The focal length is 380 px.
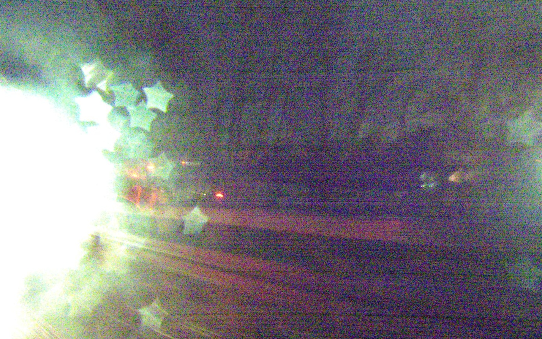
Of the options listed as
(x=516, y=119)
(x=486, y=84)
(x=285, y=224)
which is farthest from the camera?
(x=285, y=224)

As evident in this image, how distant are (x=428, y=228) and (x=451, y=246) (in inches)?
564

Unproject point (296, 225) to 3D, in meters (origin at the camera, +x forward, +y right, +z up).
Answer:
(34.78, 2.34, -5.04)

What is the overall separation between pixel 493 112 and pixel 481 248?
9.84 m

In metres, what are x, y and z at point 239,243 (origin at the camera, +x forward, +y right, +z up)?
(15.90, -1.32, -3.06)

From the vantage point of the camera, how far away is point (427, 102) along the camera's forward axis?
622 inches

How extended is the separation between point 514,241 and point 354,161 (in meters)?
17.8

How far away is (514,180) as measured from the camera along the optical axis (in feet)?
49.1

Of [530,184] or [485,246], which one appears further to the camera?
[485,246]

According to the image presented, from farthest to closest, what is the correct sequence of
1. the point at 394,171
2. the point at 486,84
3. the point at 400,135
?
the point at 394,171 > the point at 400,135 > the point at 486,84

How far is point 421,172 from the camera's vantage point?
101 ft

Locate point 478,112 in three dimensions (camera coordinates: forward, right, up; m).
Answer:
(14.51, 7.90, 2.11)

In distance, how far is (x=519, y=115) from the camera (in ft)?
45.4

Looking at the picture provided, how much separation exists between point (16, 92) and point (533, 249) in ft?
102

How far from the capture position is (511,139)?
1262 cm

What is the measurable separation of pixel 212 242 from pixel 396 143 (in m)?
12.3

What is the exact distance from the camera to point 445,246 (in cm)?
2272

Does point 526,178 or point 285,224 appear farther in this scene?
point 285,224

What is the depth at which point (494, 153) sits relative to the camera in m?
14.4

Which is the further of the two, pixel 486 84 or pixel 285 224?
pixel 285 224

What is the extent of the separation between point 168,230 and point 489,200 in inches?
573

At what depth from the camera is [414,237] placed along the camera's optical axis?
28.5 metres

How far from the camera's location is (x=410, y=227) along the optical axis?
1489 inches
